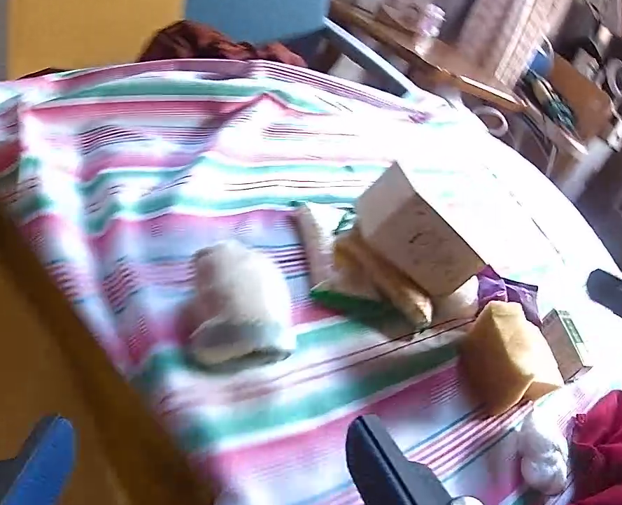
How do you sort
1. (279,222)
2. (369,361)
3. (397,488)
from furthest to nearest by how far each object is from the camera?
(279,222) > (369,361) > (397,488)

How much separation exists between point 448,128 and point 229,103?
0.49 meters

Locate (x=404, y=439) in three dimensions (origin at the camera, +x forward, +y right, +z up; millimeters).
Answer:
(256, 65, -117)

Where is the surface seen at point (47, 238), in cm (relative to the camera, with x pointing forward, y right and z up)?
(23.7, -16.5, 1.2)

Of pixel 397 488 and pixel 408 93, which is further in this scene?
pixel 408 93

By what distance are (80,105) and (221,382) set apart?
0.31 meters

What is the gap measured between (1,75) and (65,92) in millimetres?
527

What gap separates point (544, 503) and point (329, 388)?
0.683ft

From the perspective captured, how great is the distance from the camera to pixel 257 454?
0.669 ft

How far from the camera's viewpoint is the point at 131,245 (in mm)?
272

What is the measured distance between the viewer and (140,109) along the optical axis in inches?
15.41

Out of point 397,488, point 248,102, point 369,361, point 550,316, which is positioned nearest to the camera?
point 397,488

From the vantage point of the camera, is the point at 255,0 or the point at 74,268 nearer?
the point at 74,268

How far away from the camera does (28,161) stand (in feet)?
0.88

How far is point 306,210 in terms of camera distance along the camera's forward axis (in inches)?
14.12

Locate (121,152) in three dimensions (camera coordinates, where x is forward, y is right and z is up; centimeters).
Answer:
(34.2, -16.1, 9.1)

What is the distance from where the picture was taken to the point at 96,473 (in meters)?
0.17

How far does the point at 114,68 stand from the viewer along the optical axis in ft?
1.51

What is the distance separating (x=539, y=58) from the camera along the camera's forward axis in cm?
171.1

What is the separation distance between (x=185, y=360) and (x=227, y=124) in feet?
0.88

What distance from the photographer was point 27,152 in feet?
0.89

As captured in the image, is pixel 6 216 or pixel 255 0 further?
pixel 255 0

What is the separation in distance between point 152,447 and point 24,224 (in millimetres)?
179
